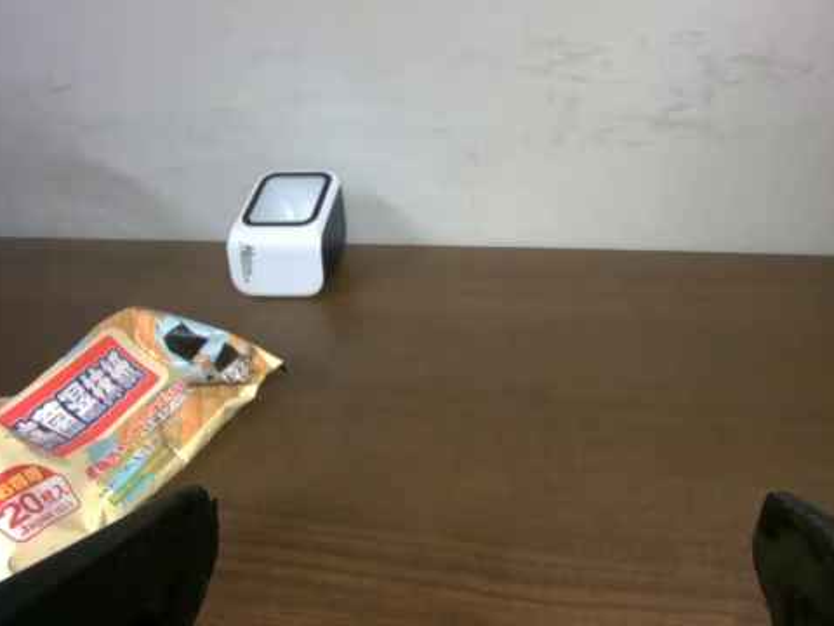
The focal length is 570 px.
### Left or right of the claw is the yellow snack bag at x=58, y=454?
Left.

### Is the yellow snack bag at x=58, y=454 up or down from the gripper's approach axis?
Down.

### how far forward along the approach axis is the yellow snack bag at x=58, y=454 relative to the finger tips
Around 16.8 centimeters.

